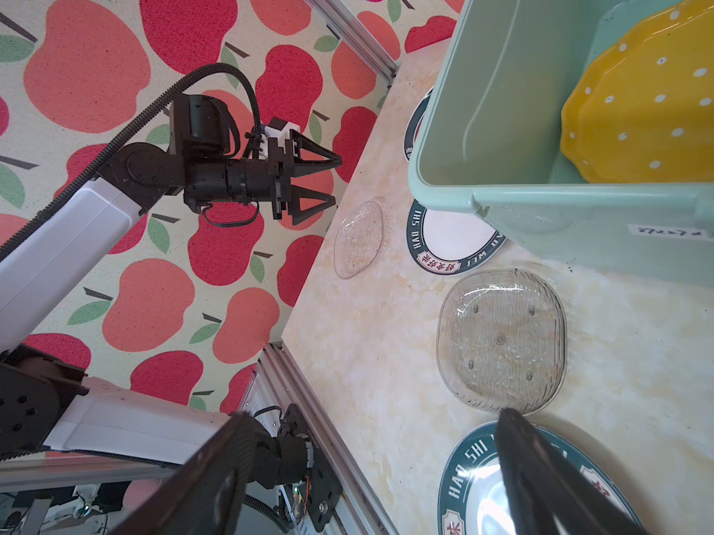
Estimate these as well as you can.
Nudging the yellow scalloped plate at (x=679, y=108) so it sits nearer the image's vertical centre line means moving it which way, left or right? left
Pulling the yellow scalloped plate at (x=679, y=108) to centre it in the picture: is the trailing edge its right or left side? right
